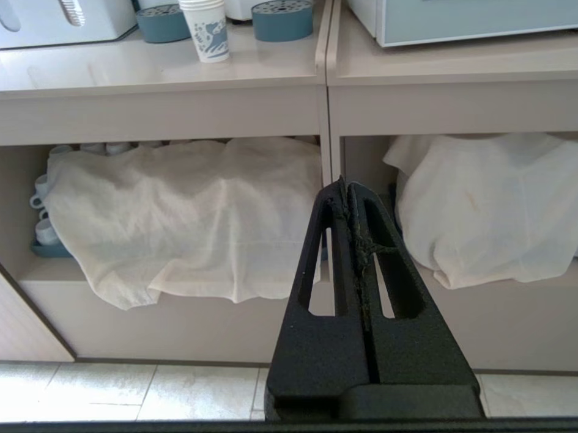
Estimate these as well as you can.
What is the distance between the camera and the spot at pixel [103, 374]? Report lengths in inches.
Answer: 50 inches
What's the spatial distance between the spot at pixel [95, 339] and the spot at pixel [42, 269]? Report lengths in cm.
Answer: 26 centimetres
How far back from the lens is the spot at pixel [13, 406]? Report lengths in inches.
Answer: 48 inches
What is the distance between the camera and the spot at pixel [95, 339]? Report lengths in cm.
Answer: 119 centimetres
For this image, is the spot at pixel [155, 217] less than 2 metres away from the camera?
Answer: Yes
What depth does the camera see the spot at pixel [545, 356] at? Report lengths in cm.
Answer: 101 centimetres
